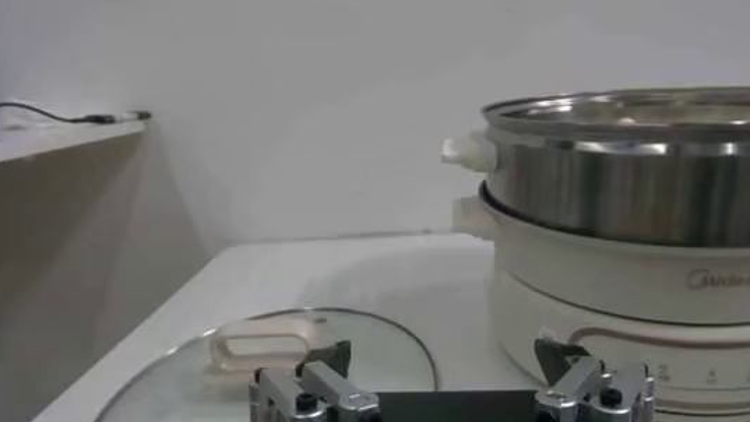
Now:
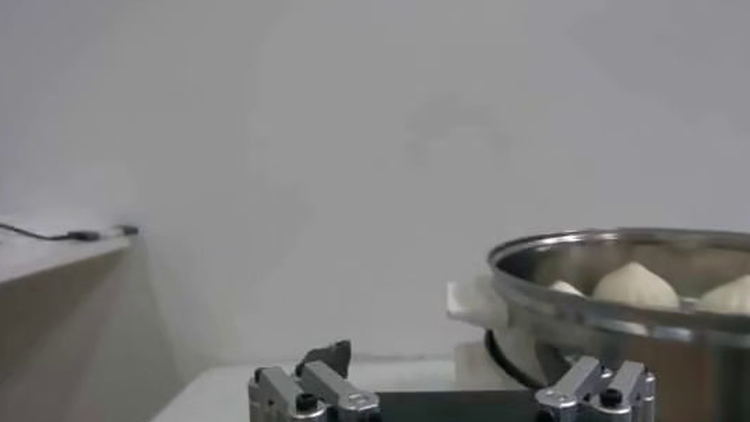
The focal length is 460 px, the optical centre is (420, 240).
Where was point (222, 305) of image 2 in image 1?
[237, 186]
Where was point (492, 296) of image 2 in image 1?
[485, 145]
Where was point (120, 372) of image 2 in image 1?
[150, 251]
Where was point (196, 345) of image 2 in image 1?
[216, 225]
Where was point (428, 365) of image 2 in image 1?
[433, 238]
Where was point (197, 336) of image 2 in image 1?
[217, 216]
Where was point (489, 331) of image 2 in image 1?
[483, 183]
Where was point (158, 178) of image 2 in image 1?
[163, 60]
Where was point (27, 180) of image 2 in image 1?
[35, 66]
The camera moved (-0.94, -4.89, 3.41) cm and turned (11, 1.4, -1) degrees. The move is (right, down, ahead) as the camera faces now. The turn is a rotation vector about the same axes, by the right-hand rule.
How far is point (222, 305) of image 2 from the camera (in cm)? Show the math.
Same point in image 1: (237, 186)
Lens distortion: small
With the camera's turn undone = (237, 186) rotated by (-11, -1.4, 1) degrees = (225, 271)
Shift in y = 271 − 305 = -34 px
Pixels from centre = 271 − 240 = 31 px
Depth = (focal length × move down − pixels from centre × move ahead) / shift = (460 × (-4.89) − 31 × 3.41) / (-34) = (-2249.4 − 105.71) / (-34) = -2355.11 / (-34) = 69.3 cm
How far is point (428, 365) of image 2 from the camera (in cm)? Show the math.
Same point in image 1: (433, 238)
Lens distortion: small
With the camera's turn undone = (433, 238) rotated by (-11, -1.4, 1) degrees = (421, 327)
Shift in y = 327 − 365 = -38 px
Pixels from centre = 327 − 240 = 87 px
Depth = (focal length × move down − pixels from centre × move ahead) / shift = (460 × (-4.89) − 87 × 3.41) / (-38) = (-2249.4 − 296.67) / (-38) = -2546.07 / (-38) = 67.0 cm
